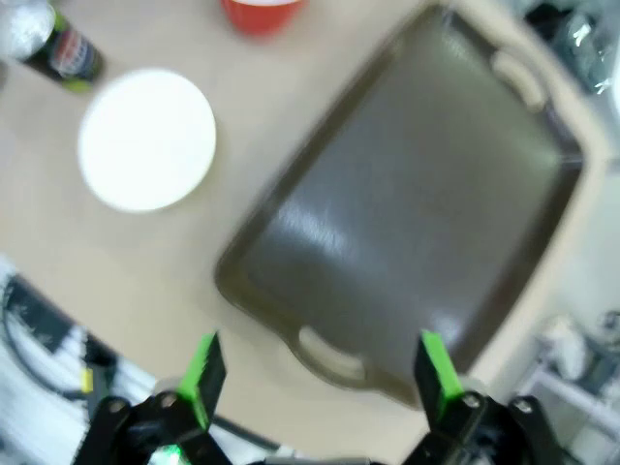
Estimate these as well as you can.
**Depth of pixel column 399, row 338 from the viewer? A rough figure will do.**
About 348 mm.

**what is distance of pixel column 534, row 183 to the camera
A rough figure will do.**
That's 348 mm.

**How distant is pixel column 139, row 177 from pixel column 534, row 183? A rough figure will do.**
roughly 418 mm

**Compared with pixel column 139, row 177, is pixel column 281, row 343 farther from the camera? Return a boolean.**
true

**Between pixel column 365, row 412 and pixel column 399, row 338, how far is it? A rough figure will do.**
Straight line: 96 mm.

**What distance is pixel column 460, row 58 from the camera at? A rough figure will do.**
Its depth is about 320 mm.

